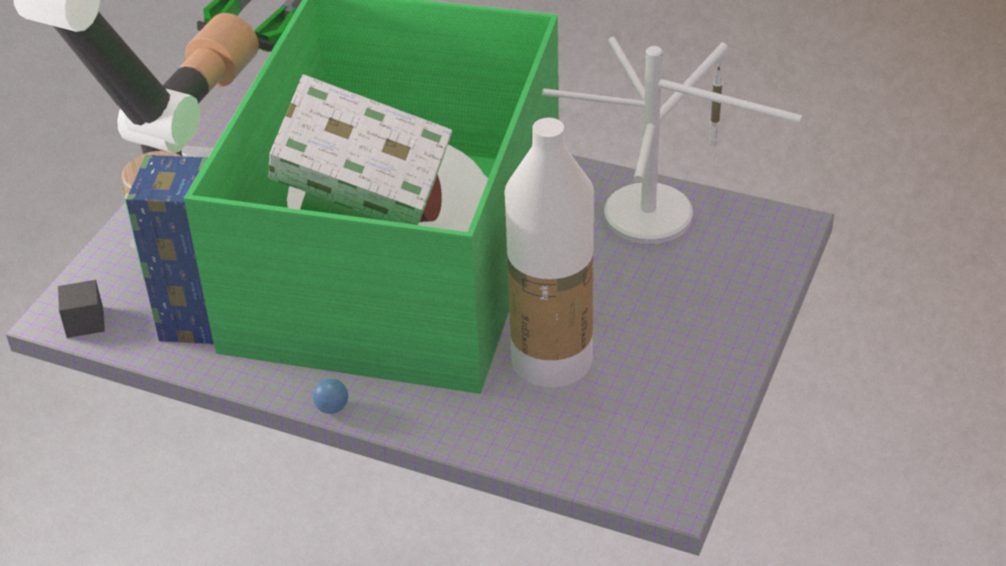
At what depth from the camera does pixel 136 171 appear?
1.819 metres

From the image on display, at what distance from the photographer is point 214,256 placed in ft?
5.631

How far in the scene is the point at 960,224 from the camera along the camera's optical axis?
293.2 centimetres

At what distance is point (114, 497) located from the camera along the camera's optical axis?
2520 mm

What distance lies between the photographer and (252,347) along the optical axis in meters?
1.796

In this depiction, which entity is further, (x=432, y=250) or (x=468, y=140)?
(x=468, y=140)

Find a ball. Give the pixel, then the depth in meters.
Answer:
(330, 395), 1.720 meters

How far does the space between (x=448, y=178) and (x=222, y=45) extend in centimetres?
33.7

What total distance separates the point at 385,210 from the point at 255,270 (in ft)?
0.492

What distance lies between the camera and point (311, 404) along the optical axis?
175.6 cm

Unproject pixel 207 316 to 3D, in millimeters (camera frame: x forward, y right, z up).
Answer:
(1800, -321, -36)

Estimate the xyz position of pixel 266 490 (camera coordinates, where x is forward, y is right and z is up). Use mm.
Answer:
(2521, -359, -315)

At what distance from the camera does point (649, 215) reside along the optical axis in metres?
1.949

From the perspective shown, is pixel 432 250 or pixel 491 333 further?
pixel 491 333

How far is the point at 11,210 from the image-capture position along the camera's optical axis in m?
3.043

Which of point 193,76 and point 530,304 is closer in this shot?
point 530,304

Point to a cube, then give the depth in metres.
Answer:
(81, 308), 1.820 metres

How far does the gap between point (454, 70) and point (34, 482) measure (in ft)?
3.403

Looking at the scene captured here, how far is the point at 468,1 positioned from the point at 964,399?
1.441 meters
